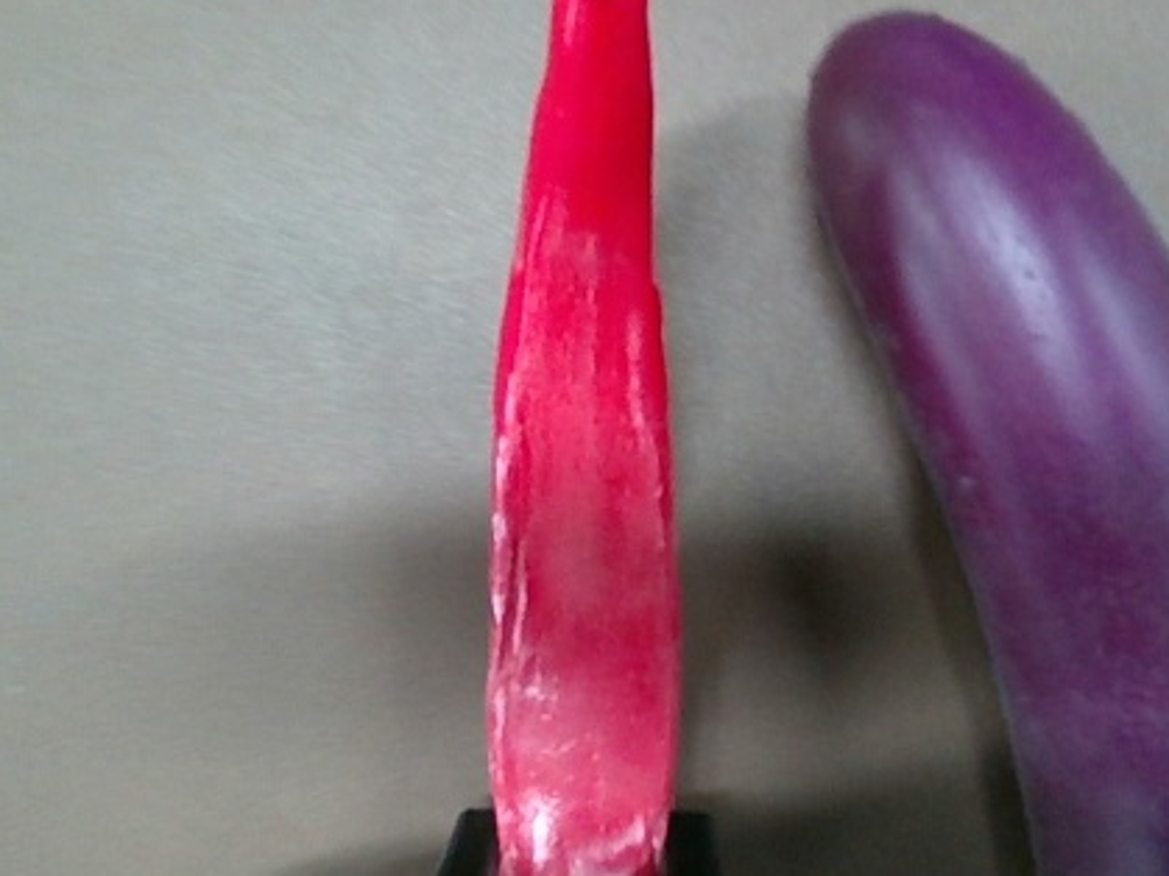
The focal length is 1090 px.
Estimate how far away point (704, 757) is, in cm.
16.7
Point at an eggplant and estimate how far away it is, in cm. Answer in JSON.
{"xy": [1061, 380], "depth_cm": 13.2}
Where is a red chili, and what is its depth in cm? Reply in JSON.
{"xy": [581, 682], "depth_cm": 13.6}
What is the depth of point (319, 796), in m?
0.165
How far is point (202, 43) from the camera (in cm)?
15.7
